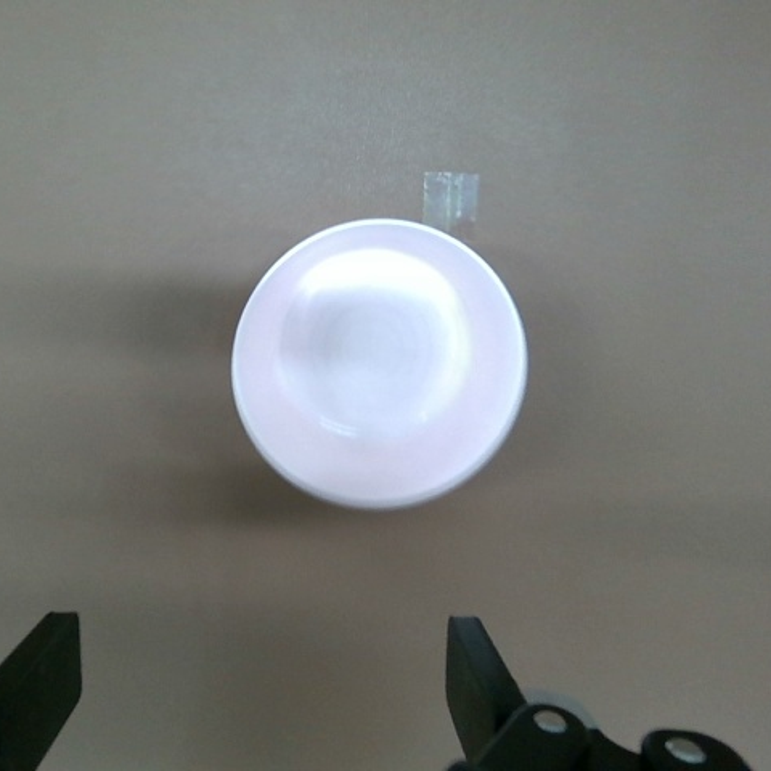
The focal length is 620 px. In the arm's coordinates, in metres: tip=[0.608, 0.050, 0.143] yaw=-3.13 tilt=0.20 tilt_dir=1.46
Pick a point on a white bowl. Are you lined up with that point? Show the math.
White bowl: pixel (381, 344)
Where the gripper would land: (289, 449)
Error right in the picture ≈ 0.044 m
Error up in the picture ≈ 0.043 m
Picture right, in the arm's axes = (cos(yaw), sin(yaw)) = (cos(-3.13), sin(-3.13)) = (-1.000, -0.012)
Picture up, in the arm's axes = (-sin(yaw), cos(yaw)) = (0.012, -1.000)
Move = error right × picture right + error up × picture up = 0.044 × (-1.000, -0.012) + 0.043 × (0.012, -1.000) = (-0.043, -0.044) m
Goal = tip + move = (0.608, 0.050) + (-0.043, -0.044) = (0.565, 0.006) m
Distance to move = √((-0.043)² + (-0.044)²) = 0.062 m
Lined up (within 0.02 m)? 0.062 ≥ 0.02, so no
